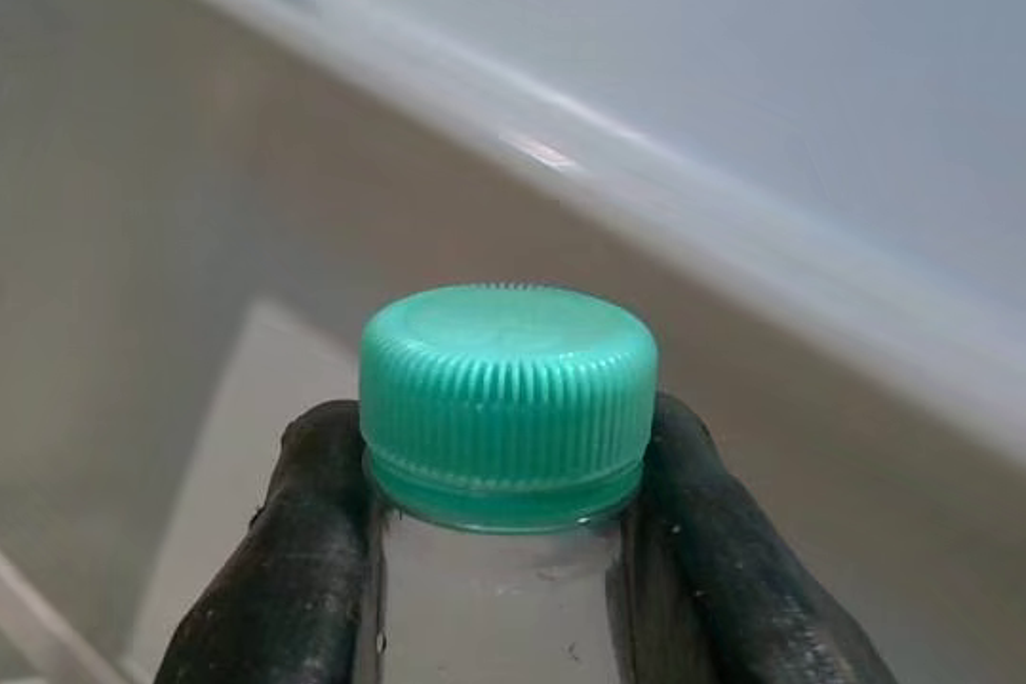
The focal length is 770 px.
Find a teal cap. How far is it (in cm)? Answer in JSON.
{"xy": [507, 395], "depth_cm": 6.6}
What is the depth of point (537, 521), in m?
0.071
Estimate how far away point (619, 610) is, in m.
0.080
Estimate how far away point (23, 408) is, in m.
0.286
